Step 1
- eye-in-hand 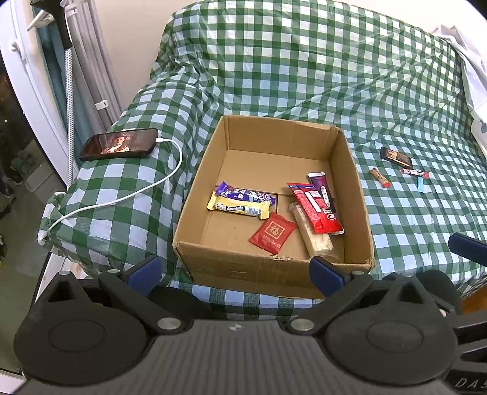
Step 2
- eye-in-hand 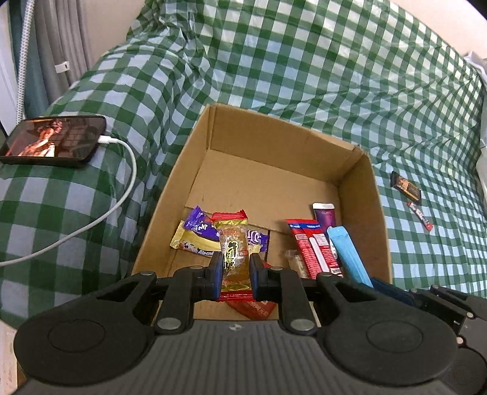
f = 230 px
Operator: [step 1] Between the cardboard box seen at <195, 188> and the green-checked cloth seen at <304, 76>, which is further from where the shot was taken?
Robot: The green-checked cloth
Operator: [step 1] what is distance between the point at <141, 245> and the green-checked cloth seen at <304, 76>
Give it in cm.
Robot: 69.2 cm
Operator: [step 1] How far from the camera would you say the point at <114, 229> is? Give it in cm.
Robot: 28.6 cm
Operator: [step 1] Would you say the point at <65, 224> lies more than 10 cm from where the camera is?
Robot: Yep
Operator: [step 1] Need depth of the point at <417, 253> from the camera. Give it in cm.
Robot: 37.3 cm
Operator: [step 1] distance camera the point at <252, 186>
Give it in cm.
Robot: 48.9 cm
